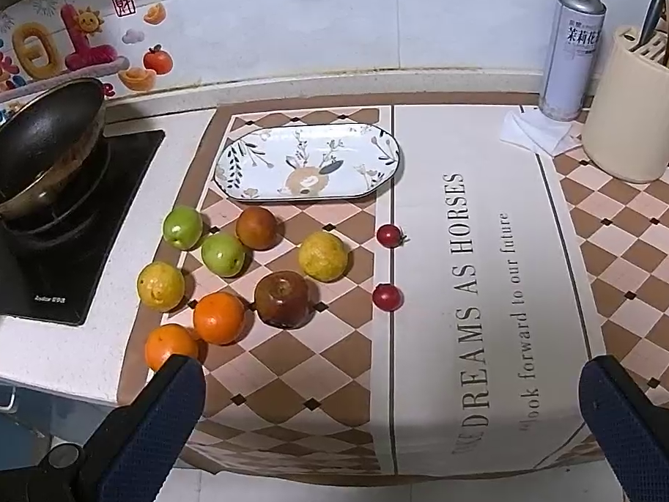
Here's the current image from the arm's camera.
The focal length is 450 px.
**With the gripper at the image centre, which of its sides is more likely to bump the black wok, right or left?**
left

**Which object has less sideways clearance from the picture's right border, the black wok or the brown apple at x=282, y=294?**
the brown apple

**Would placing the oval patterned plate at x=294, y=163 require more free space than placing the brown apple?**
yes

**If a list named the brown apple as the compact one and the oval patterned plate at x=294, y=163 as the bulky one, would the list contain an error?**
no

